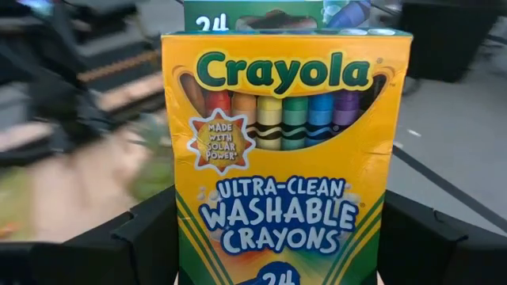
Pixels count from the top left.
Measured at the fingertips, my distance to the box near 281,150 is 1.5 inches.
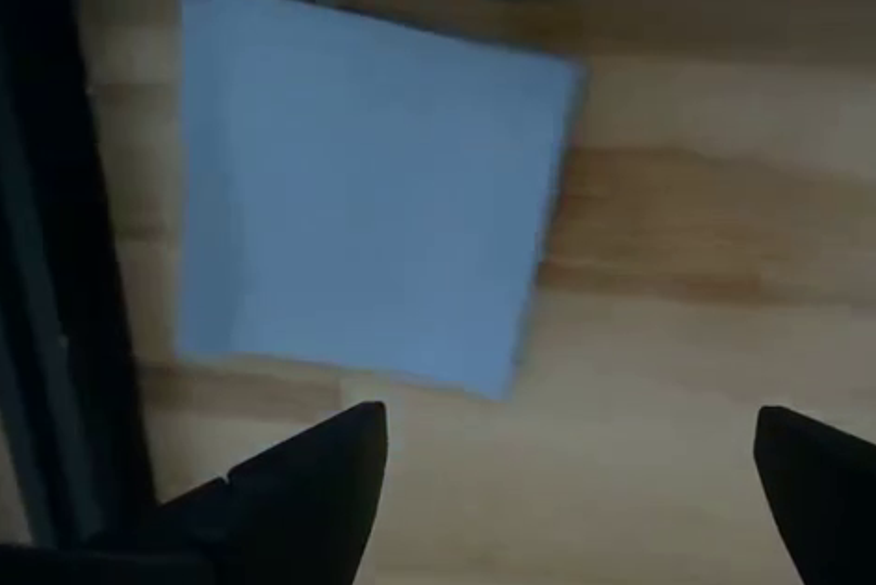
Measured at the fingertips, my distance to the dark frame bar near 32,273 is 4.6 inches.
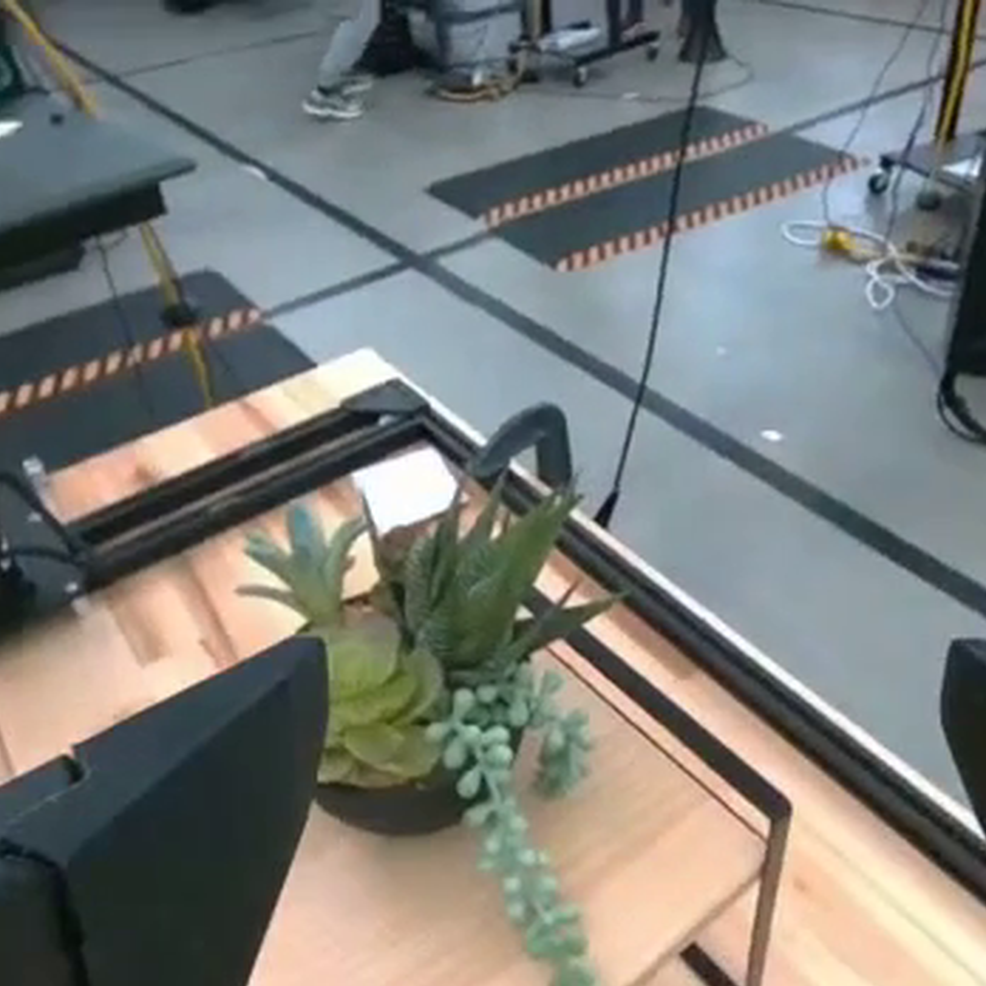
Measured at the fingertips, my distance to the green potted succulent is 9.0 inches.
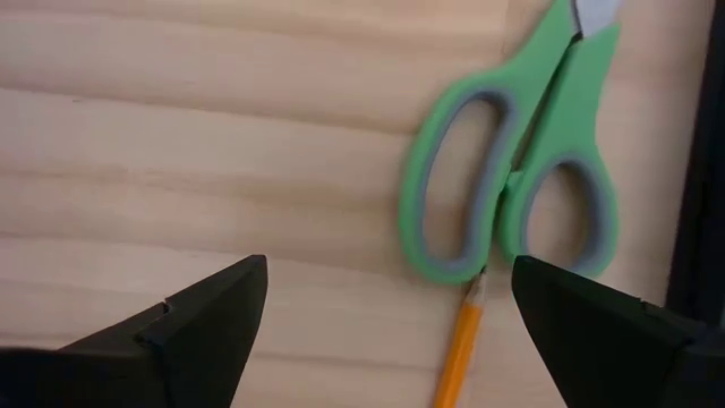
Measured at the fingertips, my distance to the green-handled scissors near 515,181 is 2.1 inches.
